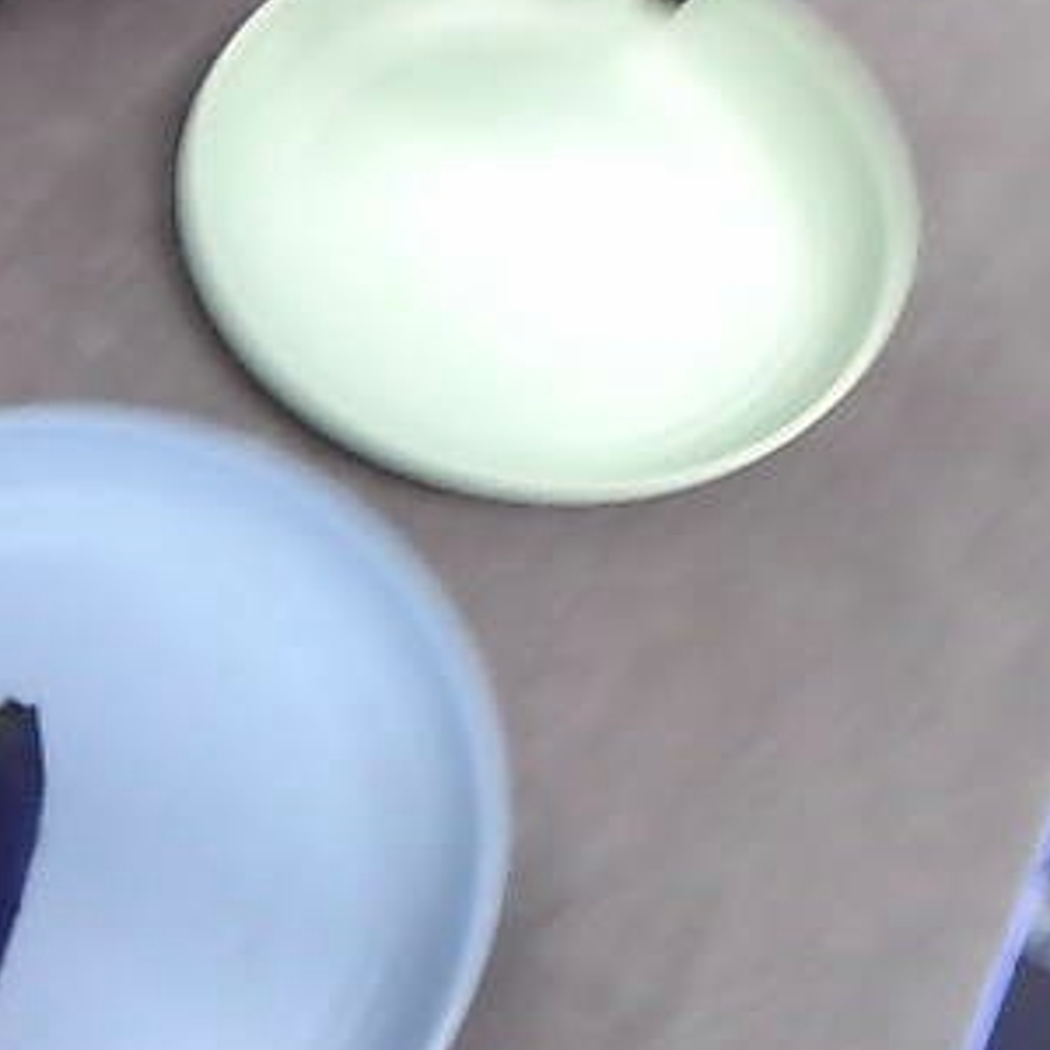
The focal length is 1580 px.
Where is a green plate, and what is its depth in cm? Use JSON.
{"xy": [558, 239], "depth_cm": 45.9}
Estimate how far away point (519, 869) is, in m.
0.368
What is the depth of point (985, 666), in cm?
40.9
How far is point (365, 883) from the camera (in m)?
0.356
